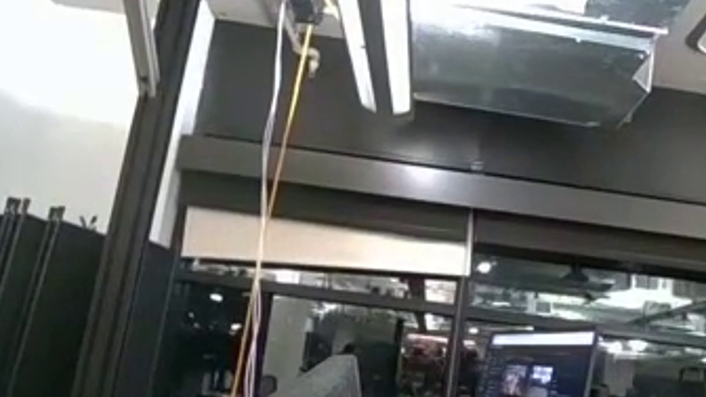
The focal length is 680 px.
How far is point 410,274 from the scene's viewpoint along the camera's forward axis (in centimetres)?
367.6

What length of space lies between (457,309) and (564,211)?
78.6 cm

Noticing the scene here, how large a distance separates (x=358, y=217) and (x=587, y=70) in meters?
1.432

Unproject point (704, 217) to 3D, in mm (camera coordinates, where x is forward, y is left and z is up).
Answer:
(3433, -1907, -89)

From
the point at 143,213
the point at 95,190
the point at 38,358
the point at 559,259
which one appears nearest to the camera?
the point at 143,213

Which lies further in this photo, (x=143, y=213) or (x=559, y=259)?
(x=559, y=259)

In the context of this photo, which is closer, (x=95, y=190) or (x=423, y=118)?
(x=95, y=190)

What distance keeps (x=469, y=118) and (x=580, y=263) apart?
39.67 inches

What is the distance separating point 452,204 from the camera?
3.601m

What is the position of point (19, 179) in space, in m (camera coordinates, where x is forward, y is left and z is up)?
(2.854, 1.233, 0.060)

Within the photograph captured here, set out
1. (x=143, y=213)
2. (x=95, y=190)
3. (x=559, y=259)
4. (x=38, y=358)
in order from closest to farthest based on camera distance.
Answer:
1. (x=143, y=213)
2. (x=38, y=358)
3. (x=95, y=190)
4. (x=559, y=259)

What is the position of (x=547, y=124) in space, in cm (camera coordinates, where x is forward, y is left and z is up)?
(366.7, -107.1, 40.8)

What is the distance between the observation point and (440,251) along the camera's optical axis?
366.3 cm

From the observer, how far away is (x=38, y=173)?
2935 mm

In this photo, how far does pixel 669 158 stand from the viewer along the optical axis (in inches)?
139.59

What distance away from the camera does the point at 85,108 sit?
315.3 centimetres

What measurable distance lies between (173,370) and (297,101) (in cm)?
155.4

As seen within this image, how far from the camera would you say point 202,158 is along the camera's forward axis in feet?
12.544

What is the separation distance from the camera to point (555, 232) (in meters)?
3.580

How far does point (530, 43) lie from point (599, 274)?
1.401 meters

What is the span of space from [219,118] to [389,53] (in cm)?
162.8

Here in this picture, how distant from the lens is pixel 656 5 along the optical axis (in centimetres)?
258.5
